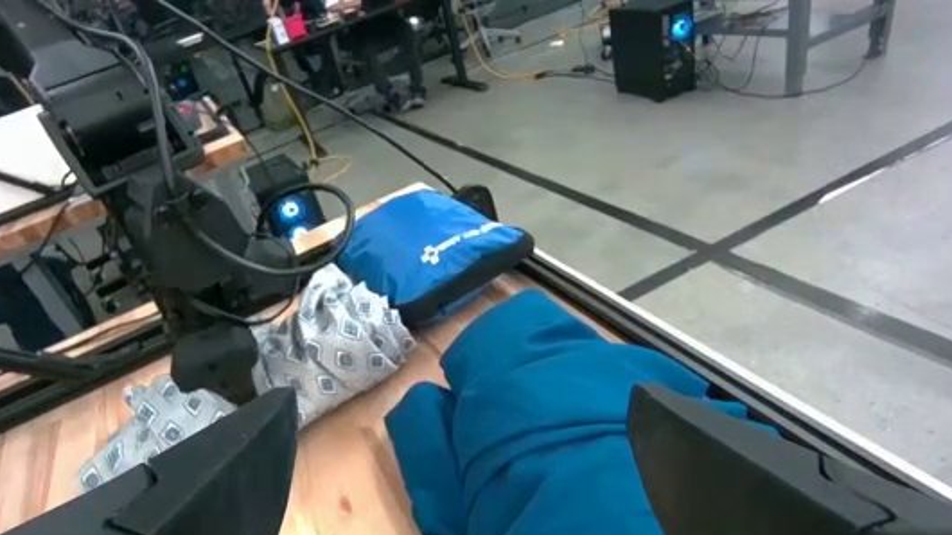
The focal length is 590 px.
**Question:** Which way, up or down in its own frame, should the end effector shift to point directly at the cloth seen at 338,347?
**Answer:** Down.

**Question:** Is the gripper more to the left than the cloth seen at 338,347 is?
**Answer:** No.

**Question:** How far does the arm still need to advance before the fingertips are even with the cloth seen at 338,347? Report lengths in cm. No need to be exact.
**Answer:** Roughly 36 cm.

